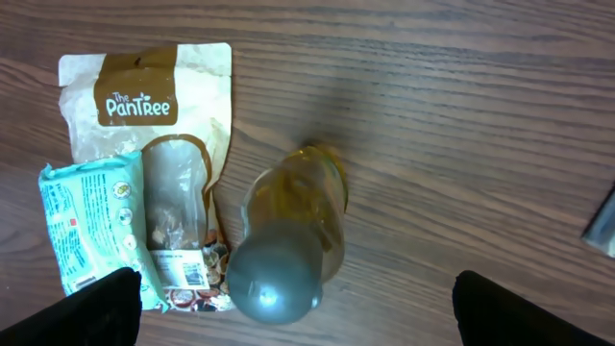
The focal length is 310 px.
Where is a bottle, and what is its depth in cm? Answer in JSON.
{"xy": [286, 259], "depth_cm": 9.9}
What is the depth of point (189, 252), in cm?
24.9
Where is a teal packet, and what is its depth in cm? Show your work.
Position in the image: (92, 190)
Endpoints: (53, 247), (145, 230)
Size in pixels = √((145 − 53)² + (247 − 230)²) = 94 px
True size ≈ 6.6 cm
Distance = focal length × true size / size in pixels = 310 × 6.6 / 94 = 21.8 cm
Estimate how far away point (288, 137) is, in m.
0.256
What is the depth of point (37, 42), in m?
0.273
